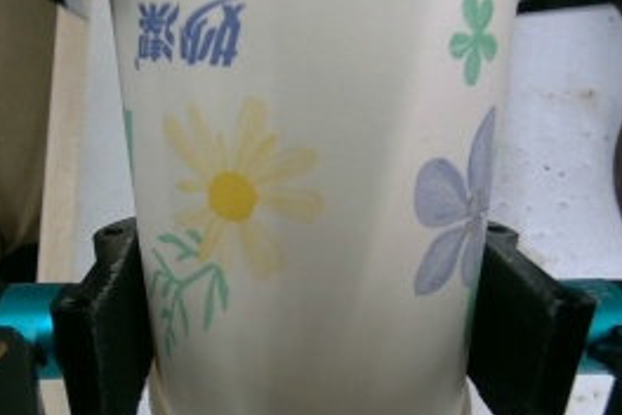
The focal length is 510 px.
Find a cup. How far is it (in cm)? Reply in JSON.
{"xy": [312, 109], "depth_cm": 6.5}
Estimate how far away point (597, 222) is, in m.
0.210
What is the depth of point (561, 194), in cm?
21.0
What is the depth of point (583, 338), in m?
0.077
